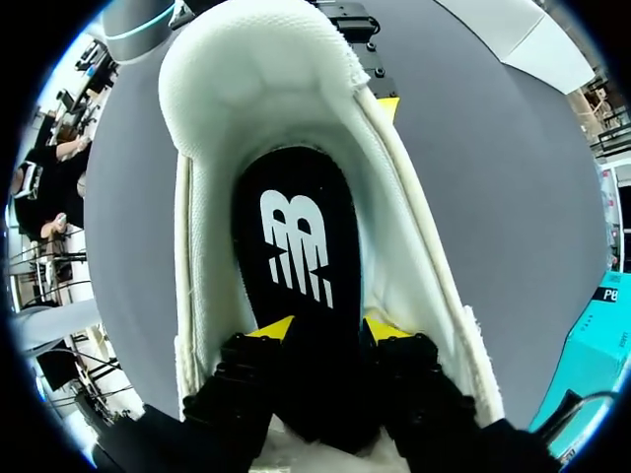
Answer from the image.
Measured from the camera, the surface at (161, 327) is 5.5 in away.
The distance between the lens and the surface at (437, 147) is 5.0 in.
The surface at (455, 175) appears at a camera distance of 5.0 in.
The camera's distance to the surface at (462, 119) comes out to 5.0 in.
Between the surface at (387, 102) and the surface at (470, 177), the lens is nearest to the surface at (387, 102).
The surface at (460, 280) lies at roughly 5.1 in from the camera.
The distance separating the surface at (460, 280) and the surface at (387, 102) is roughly 5.0 in.
